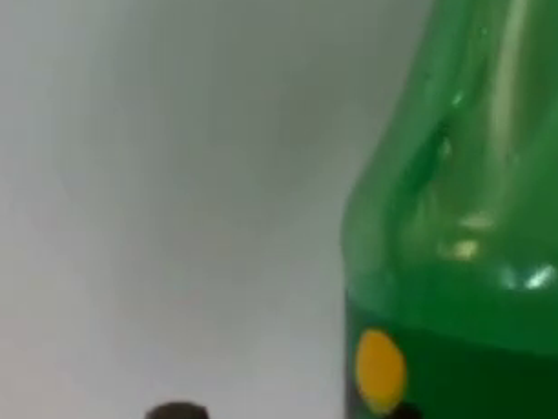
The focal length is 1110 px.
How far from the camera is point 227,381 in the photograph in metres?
0.177

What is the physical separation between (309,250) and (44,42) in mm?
53

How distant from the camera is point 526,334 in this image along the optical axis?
11.6cm

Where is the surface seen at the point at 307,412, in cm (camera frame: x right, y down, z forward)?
(0.4, 3.2, 17.7)

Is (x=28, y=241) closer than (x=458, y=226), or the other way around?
(x=458, y=226)

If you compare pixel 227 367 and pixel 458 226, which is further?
pixel 227 367

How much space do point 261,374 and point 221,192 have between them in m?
0.030

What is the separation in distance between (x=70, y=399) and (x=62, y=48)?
56 mm

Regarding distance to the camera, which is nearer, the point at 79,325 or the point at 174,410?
the point at 174,410

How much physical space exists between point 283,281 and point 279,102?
0.028 meters

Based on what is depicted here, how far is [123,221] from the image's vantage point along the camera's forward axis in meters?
0.175

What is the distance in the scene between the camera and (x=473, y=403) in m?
0.118

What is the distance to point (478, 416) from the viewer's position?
0.118 m

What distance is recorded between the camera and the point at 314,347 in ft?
0.576

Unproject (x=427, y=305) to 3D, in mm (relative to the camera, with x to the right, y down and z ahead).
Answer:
(16, 11, 123)

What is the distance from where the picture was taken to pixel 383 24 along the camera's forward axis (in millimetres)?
169

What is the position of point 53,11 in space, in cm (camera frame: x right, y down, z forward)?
(-3.5, -3.1, 17.2)

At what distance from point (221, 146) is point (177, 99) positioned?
0.40 inches

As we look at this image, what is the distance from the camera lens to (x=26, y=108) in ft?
0.569

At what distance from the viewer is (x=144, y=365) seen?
0.581ft
